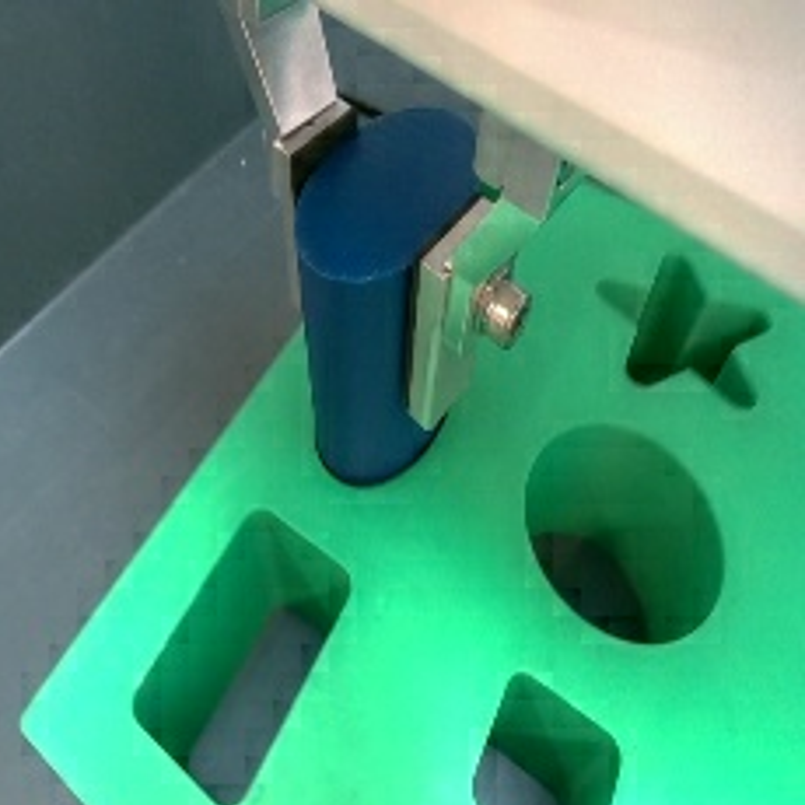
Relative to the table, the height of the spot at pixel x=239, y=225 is 0 mm.
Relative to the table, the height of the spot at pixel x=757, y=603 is 50 mm.
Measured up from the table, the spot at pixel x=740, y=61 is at 152 mm.
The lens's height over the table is 183 mm.
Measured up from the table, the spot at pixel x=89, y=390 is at 0 mm.
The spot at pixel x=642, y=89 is 148 mm above the table.
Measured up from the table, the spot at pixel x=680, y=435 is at 50 mm.
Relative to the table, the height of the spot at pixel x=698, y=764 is 50 mm.
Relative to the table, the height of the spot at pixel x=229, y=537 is 49 mm.
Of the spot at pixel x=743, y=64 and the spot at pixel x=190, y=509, the spot at pixel x=743, y=64 is higher.
